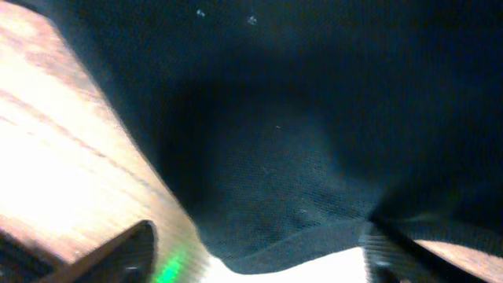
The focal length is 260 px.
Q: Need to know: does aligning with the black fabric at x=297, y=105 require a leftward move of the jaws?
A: No
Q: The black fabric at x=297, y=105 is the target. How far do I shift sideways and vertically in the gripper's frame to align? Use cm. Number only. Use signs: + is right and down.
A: 1.5, -4.6
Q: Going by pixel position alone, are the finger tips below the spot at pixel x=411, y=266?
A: No
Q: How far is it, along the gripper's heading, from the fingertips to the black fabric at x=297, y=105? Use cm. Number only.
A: 1.0
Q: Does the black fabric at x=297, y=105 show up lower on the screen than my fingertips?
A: No
